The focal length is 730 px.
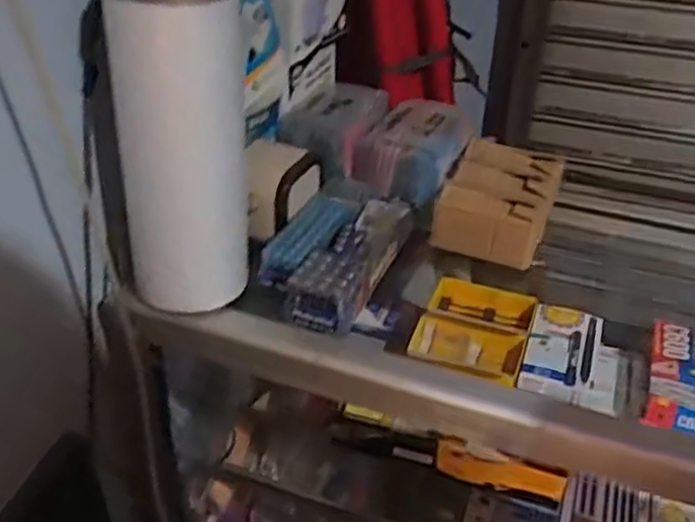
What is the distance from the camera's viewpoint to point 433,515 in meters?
0.910

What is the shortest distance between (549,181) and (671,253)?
0.555 meters

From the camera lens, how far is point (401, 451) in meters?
0.803

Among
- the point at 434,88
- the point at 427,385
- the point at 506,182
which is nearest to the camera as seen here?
the point at 427,385

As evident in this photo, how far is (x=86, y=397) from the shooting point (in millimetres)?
712

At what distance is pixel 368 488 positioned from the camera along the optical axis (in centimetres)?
92.5

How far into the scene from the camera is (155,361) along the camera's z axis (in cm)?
69.0

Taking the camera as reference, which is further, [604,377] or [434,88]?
[434,88]

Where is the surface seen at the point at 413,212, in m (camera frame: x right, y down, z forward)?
(0.067, -0.049, 0.748)

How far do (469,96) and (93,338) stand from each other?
622 mm

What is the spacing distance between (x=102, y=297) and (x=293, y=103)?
0.917 feet

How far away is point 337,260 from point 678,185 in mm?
730

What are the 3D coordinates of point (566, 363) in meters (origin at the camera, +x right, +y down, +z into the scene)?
(0.249, 0.117, 0.834)

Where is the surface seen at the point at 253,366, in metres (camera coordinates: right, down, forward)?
(-0.080, 0.090, 0.630)

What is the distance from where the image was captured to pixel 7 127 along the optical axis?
21.09 inches

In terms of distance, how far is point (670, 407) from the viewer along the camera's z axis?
766 mm

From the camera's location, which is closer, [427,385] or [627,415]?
[427,385]

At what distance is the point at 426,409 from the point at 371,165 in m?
0.262

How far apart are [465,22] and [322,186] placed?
542mm

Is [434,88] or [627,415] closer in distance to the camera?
[627,415]

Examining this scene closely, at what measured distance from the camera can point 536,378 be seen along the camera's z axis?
81.1 cm

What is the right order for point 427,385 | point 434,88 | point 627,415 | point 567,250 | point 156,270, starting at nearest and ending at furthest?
point 427,385 → point 156,270 → point 627,415 → point 434,88 → point 567,250

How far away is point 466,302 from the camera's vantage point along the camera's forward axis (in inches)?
37.12
